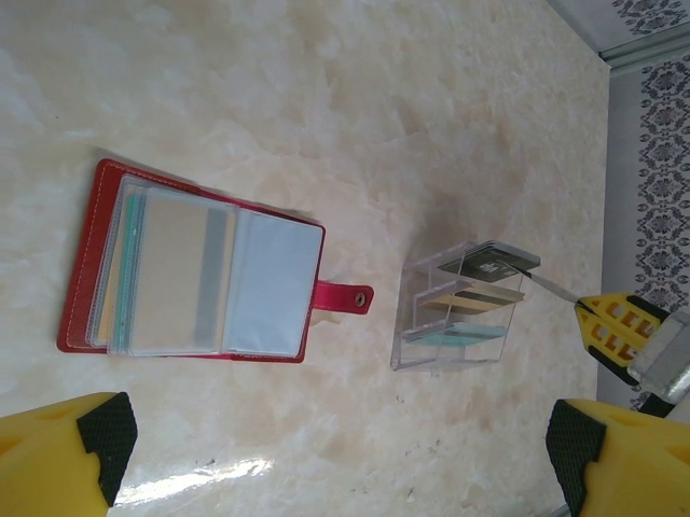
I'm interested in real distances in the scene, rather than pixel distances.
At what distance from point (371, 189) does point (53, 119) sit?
0.751ft

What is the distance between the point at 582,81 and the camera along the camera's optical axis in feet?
2.13

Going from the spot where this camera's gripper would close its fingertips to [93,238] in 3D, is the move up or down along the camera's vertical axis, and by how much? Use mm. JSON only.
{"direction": "up", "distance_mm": 47}

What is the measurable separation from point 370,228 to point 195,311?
16.7 cm

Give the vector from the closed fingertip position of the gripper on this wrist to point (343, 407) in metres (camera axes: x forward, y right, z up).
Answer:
(0.250, 0.004, -0.084)

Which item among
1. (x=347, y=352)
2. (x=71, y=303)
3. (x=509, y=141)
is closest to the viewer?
(x=71, y=303)

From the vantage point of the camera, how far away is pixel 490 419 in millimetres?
484

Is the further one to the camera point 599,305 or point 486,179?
point 486,179

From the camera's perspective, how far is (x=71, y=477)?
0.07 meters

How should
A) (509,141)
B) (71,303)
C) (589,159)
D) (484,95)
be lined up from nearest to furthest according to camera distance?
(71,303), (484,95), (509,141), (589,159)

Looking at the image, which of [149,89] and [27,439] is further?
[149,89]

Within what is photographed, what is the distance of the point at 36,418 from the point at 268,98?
0.27 meters

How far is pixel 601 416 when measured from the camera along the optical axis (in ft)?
0.26

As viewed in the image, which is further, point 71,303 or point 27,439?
point 71,303

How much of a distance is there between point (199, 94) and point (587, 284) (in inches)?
25.12

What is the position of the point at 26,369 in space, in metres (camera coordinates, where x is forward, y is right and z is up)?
(0.211, -0.157, -0.054)

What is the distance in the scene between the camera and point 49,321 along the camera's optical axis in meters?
0.22

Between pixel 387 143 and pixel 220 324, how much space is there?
21.6 cm

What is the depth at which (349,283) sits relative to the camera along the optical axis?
1.143 feet

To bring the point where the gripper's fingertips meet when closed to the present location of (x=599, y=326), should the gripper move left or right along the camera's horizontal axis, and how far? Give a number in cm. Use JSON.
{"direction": "right", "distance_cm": 18.7}

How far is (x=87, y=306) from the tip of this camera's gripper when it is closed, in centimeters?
18.4

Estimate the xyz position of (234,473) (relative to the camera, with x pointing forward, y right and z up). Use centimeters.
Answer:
(28.3, -7.0, -14.2)

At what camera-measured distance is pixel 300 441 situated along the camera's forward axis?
1.041 feet

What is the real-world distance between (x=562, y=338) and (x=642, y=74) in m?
0.49

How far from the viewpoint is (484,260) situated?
36.1 centimetres

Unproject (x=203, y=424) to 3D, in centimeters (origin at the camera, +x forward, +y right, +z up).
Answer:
(26.9, -8.6, -10.4)

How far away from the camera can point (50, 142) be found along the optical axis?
21.7 cm
